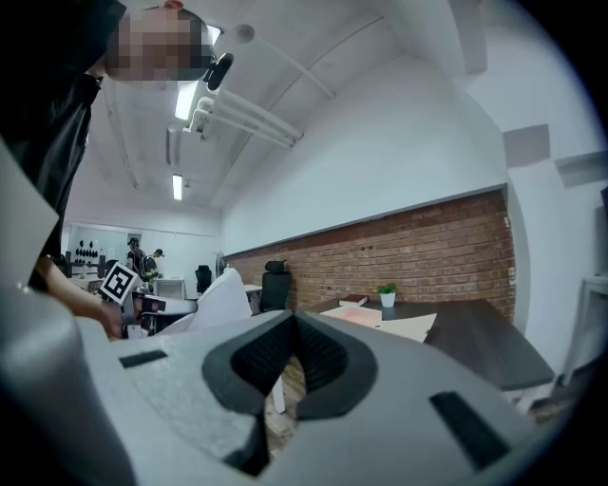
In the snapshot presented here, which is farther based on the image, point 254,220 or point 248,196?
point 248,196

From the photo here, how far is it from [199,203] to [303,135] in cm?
397.7

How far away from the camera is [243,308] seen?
0.322 meters

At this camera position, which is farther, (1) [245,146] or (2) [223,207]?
(2) [223,207]

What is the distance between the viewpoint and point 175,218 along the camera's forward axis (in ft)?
11.401

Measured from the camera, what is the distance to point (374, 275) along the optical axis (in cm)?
109.4

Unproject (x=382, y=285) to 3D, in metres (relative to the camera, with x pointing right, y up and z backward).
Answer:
(0.665, -0.346, -1.038)

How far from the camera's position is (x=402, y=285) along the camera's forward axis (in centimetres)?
92.4

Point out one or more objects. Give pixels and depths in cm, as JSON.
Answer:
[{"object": "paper", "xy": [222, 299], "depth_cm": 29.6}]

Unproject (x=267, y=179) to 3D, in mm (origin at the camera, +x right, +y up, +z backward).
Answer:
(-551, 1069, -2306)

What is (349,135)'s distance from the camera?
1187mm

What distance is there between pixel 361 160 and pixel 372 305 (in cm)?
119.4

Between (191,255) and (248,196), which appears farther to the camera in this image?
(191,255)

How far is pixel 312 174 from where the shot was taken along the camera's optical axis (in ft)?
5.023

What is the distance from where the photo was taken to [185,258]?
353.6 centimetres

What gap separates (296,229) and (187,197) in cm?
405.9

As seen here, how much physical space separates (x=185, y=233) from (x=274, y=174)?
3.450m

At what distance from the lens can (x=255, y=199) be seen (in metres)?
2.585
